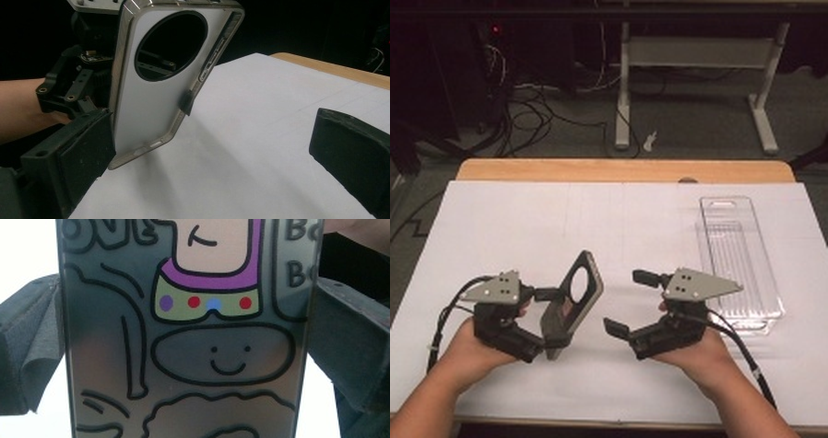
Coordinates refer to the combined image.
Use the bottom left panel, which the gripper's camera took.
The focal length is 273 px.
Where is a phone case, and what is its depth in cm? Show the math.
Position in the image: (187, 312)
Opposite edges: (64, 306), (307, 306)
Span in the image = 307 - 64 = 243 px
Real span ≈ 7.1 cm
Distance = focal length · real span / span in the image = 273 · 7.1 / 243 = 8.0 cm
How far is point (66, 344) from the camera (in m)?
0.080
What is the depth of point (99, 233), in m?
0.073
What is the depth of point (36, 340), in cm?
7.2
